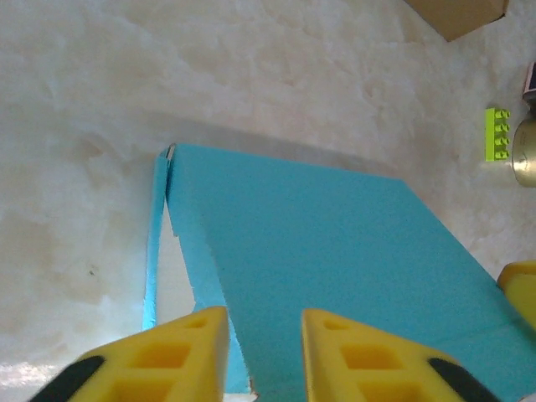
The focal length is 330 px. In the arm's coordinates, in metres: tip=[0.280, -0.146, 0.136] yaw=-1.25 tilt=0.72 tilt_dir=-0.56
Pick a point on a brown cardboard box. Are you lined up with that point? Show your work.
Brown cardboard box: pixel (453, 17)
Spot straight below the gripper: (209, 291)
Gap right in the image ≈ 0.279 m
Gap up in the image ≈ 0.212 m
Image right, in the arm's axes = (cos(yaw), sin(yaw)) = (cos(-1.25), sin(-1.25)) = (0.315, -0.949)
Image up, in the arm's axes = (-sin(yaw), cos(yaw)) = (0.949, 0.315)
Move = gap right · image right + gap up · image up = 0.279 · (0.315, -0.949) + 0.212 · (0.949, 0.315) = (0.289, -0.198) m
Goal = tip + move = (0.280, -0.146) + (0.289, -0.198) = (0.569, -0.344) m
Distance to move = √(0.289² + (-0.198)²) = 0.350 m
Lined up (within 0.02 m)? 0.350 ≥ 0.02, so no
